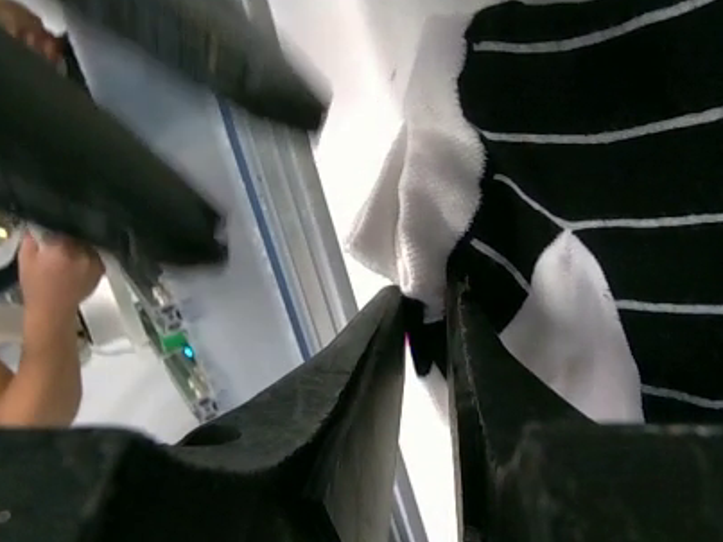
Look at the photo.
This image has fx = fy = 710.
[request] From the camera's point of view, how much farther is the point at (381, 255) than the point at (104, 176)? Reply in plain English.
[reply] Just about 75 mm.
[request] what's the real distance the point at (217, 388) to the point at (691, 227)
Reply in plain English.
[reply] They're about 721 mm apart.
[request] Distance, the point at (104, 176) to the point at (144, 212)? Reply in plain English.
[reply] About 6 mm apart.
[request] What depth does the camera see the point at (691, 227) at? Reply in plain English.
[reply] Its depth is about 105 mm.
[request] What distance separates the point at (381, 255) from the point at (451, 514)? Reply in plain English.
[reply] ~172 mm
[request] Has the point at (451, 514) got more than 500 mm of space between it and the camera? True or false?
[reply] False.
